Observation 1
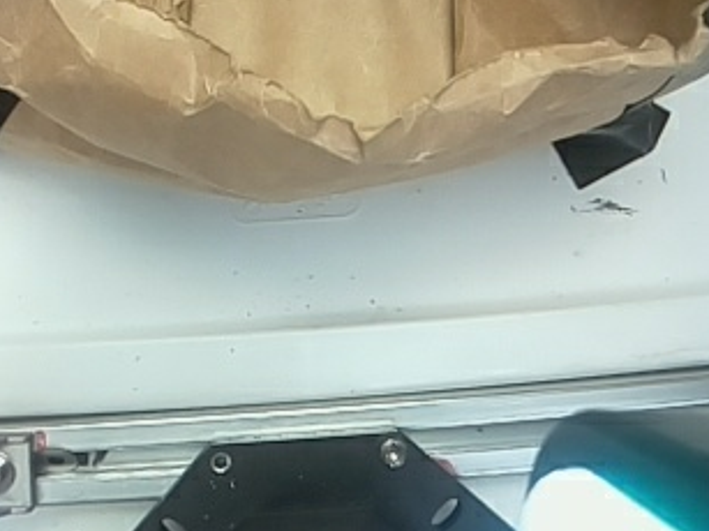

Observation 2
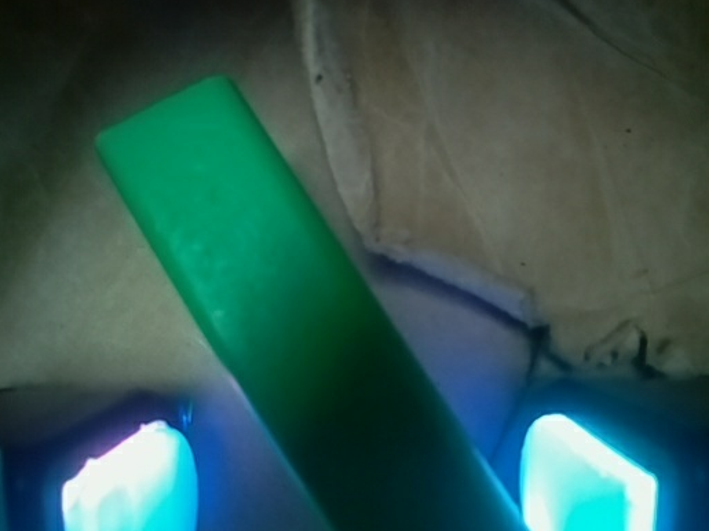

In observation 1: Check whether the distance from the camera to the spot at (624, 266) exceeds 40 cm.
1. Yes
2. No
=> 2
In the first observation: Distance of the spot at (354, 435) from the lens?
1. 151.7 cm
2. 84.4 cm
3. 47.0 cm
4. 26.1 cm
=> 4
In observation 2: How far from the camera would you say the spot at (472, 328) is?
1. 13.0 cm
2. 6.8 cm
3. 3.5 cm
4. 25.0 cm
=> 2
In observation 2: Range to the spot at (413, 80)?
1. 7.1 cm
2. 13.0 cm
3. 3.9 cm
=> 1
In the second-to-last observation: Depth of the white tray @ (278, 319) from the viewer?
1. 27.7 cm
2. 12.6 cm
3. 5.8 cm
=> 1
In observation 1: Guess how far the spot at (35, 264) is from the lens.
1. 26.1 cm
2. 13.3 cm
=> 1
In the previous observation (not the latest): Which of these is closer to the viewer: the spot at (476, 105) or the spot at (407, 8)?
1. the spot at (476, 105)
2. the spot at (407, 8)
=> 1
